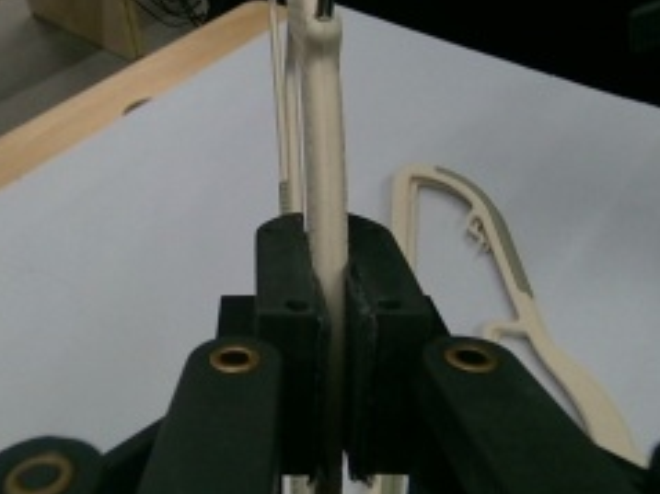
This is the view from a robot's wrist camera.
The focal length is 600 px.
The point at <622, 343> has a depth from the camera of 37.1 cm.
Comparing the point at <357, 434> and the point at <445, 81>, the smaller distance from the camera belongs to the point at <357, 434>.
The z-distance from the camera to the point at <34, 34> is 184.0 cm.
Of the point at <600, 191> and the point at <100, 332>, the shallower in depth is the point at <100, 332>.
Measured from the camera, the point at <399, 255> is 9.6 cm away.
